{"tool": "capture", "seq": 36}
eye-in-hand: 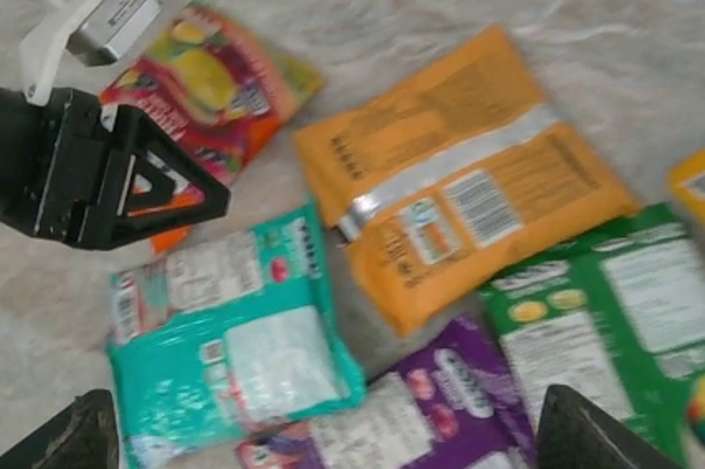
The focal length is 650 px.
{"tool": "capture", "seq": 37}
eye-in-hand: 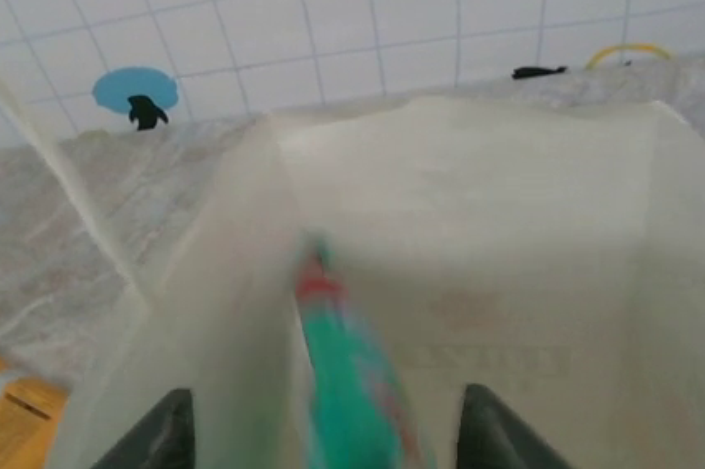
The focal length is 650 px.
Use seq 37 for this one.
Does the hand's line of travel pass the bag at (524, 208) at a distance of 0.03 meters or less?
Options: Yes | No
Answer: No
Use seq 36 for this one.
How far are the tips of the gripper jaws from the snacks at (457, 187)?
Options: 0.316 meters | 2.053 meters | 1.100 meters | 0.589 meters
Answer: 0.316 meters
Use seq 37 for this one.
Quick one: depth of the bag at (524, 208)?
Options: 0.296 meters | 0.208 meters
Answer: 0.208 meters
